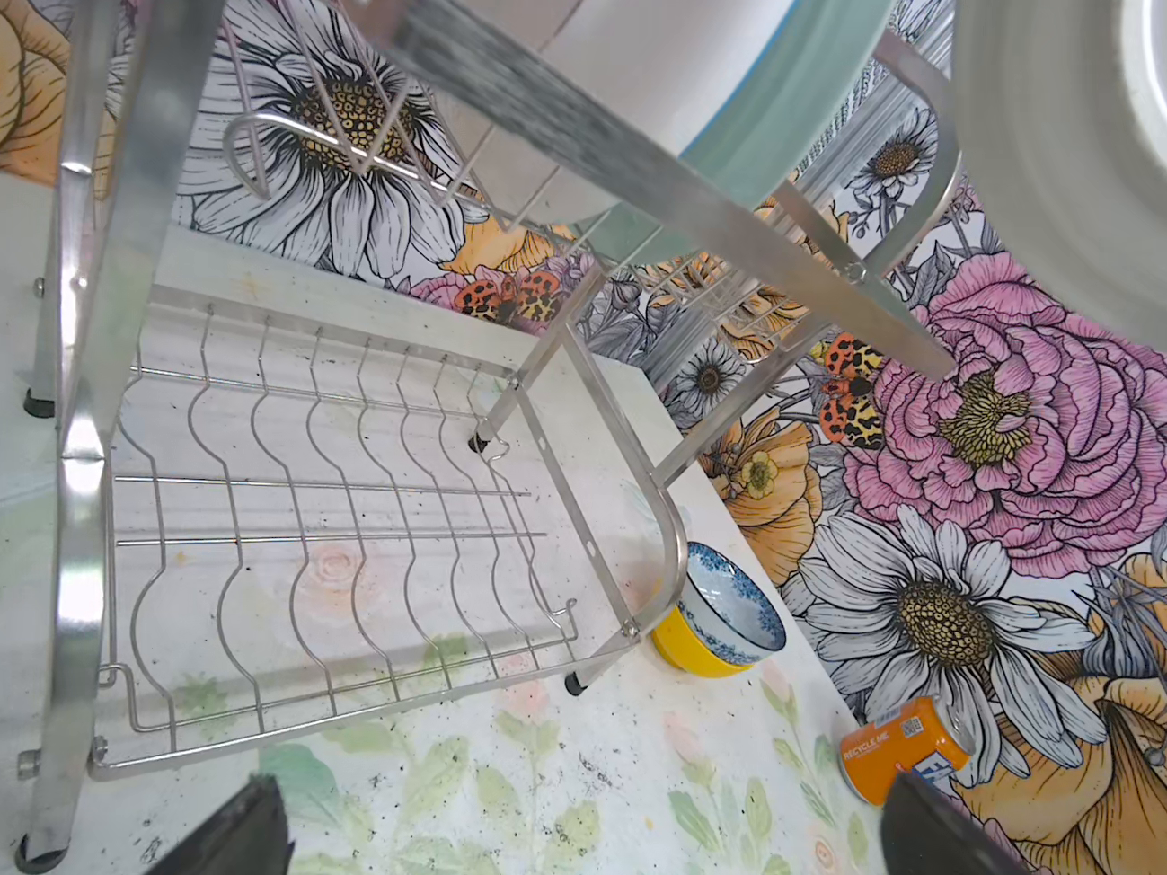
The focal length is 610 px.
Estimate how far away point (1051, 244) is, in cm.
18.4
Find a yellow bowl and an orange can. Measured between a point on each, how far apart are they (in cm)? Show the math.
Yellow bowl: at (680, 649), depth ≈ 52.8 cm
Orange can: at (900, 747), depth ≈ 57.9 cm
Offset in the image plane ≈ 24.2 cm
Depth offset = 57.9 − 52.8 = 5.1 cm
Distance = √(offset in the image plane² + depth offset²) = √(24.2² + 5.1²) = 24.7 cm
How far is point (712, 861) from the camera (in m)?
0.451
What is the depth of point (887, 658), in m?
0.754
